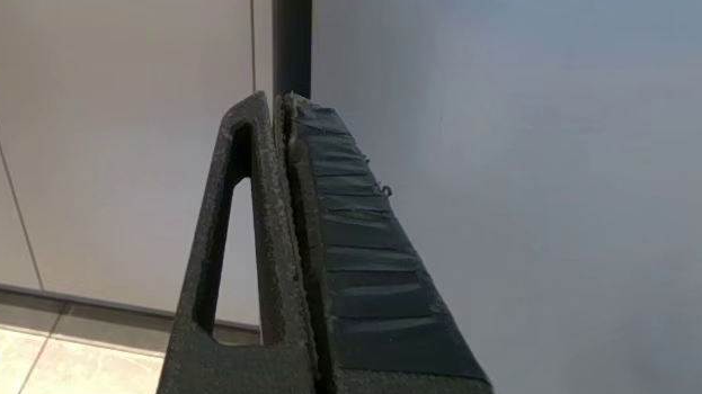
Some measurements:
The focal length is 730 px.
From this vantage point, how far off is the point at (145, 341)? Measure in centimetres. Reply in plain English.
101.3 cm from the camera.
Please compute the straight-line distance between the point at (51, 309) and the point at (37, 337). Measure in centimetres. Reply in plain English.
It's about 4.6 cm.
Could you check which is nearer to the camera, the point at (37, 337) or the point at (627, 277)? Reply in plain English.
The point at (627, 277).
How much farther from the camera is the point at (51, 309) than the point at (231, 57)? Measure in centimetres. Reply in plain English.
Depth difference is 35.8 cm.
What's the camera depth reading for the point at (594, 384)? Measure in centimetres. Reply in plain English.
That's 81.2 cm.
